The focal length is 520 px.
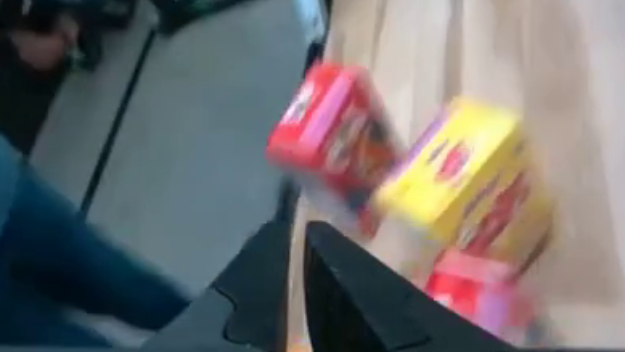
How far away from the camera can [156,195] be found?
181.2 centimetres

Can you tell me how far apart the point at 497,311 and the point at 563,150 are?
196mm

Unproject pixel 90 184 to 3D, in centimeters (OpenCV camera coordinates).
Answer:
(-91.9, 3.4, 205.4)

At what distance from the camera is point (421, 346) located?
2.42 inches

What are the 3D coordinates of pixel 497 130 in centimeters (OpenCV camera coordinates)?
(9.2, -2.3, 27.5)

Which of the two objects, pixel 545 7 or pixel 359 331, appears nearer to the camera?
pixel 359 331

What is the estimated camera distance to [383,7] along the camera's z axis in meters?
0.554

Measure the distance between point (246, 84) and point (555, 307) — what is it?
1626mm

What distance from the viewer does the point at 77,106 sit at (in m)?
2.469

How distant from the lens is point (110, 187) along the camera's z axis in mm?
1989

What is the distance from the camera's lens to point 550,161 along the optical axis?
1.267 ft

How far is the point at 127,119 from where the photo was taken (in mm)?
2175

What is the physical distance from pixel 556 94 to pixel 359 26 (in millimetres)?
220

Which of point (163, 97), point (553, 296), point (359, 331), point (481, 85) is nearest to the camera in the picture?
point (359, 331)

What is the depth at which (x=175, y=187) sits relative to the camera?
5.851 feet

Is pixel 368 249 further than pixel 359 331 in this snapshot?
Yes

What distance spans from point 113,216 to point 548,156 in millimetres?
1768

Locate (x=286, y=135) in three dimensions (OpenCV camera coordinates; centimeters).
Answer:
(-1.8, -2.7, 34.2)

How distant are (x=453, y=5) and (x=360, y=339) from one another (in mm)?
492

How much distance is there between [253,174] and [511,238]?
1.332 metres

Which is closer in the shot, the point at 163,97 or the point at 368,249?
the point at 368,249

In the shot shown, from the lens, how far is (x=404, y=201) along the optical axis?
27.7cm

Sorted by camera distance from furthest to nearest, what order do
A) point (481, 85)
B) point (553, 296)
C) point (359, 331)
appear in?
point (481, 85) → point (553, 296) → point (359, 331)
